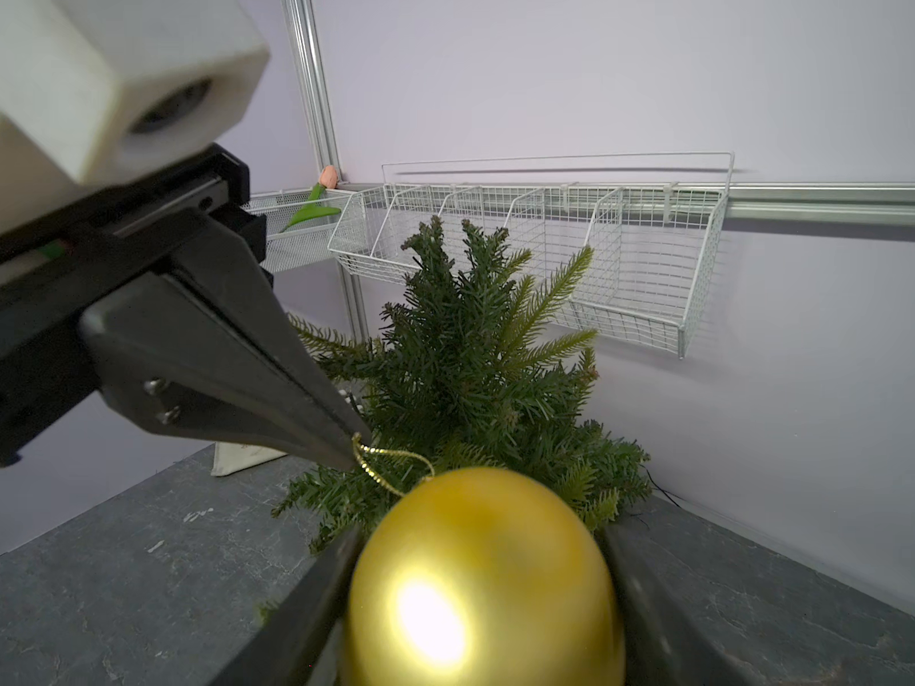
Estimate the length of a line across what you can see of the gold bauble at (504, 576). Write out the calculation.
Actual size: about 5.1 cm
Opposite edges: (353, 576), (609, 576)
Size in the image = 609 - 353 = 256 px
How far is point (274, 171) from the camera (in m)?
0.766
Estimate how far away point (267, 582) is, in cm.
47.6
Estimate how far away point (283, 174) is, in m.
0.780
